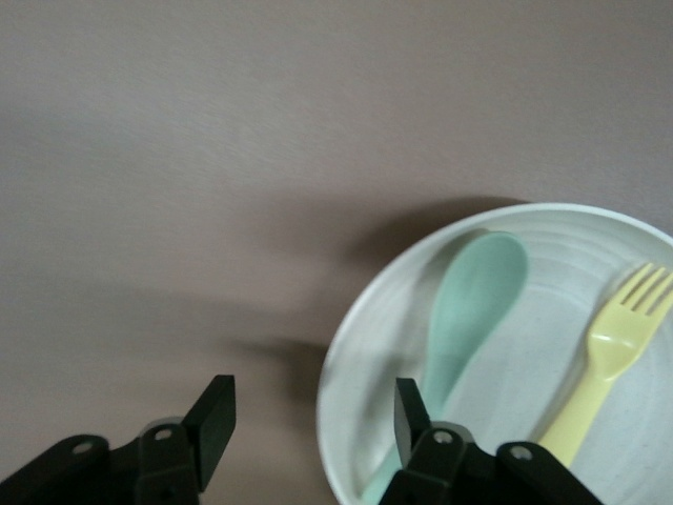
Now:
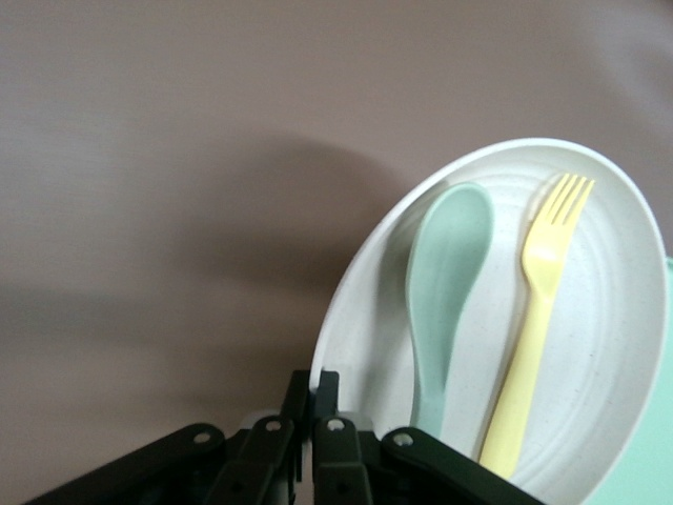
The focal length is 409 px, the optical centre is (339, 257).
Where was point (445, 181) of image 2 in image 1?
moved
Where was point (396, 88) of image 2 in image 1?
out of view
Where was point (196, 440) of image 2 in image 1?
on the gripper
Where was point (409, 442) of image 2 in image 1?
on the gripper
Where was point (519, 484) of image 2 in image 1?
out of view
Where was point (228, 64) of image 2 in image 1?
out of view
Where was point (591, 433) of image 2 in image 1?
out of view
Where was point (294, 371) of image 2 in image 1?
on the gripper
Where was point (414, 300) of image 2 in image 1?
moved
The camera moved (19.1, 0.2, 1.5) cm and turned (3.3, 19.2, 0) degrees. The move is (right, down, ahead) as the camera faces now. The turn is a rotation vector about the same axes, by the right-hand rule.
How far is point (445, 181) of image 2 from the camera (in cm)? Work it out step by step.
Same point in image 1: it moved, so can't triangulate
Depth ≈ 16.9 cm
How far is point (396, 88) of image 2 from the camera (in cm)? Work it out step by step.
Same point in image 1: out of view, so can't triangulate
Depth ≈ 26.1 cm
